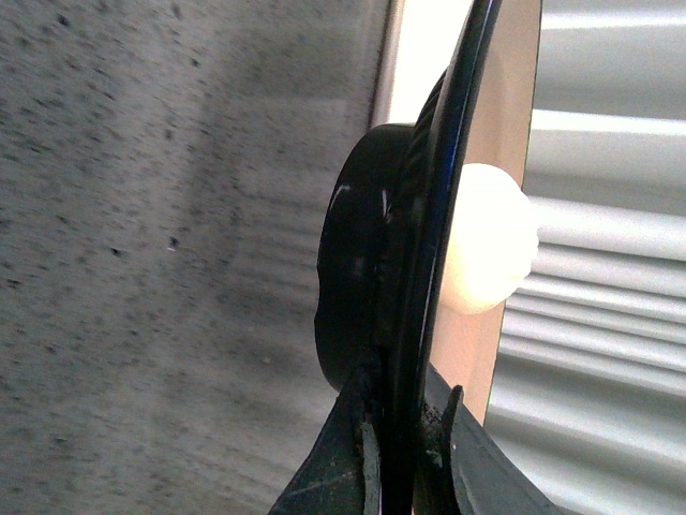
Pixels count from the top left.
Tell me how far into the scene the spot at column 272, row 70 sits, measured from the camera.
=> About 0.157 meters.
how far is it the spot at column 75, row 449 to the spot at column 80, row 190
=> ~0.070 meters
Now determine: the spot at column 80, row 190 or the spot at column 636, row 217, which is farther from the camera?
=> the spot at column 636, row 217
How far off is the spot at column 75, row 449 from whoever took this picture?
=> Its depth is about 0.115 meters.
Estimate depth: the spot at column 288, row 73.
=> That's 0.168 meters.
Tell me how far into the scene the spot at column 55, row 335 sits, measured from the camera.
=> About 0.101 meters.
